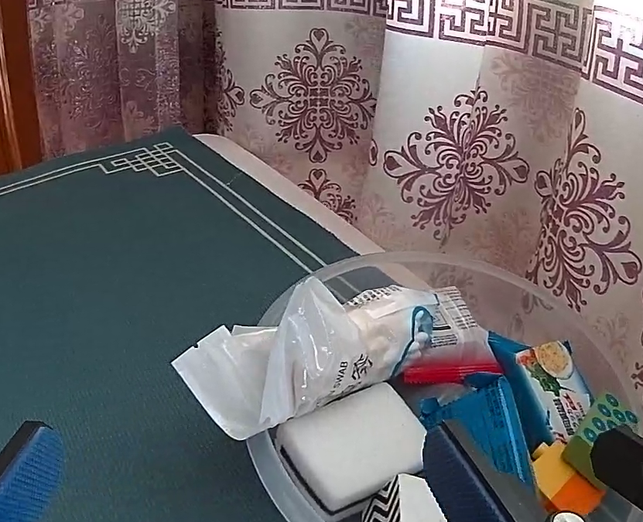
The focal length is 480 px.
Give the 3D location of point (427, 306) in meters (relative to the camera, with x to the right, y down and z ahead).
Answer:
(0.056, 0.023, 0.246)

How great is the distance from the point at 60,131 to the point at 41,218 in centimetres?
28.2

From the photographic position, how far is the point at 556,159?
33.5cm

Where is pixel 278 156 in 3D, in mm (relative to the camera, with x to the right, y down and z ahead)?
(-45, -113, 506)

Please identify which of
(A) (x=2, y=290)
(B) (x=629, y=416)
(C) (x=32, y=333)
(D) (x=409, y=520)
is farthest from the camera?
(A) (x=2, y=290)

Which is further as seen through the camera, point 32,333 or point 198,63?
point 198,63

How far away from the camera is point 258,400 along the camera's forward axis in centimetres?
18.4

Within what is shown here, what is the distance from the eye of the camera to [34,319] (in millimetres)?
260

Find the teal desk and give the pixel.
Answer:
[56,288]

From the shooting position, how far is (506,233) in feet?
1.298

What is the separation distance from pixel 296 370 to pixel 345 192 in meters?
0.383

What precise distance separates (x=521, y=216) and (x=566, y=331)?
12.8 cm

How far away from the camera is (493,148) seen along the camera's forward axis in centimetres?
36.9

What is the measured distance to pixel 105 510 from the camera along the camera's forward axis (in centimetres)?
17.5

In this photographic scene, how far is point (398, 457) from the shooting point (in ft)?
0.615

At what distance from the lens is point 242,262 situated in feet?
1.102

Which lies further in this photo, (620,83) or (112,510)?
(620,83)

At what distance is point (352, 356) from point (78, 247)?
24.2 centimetres
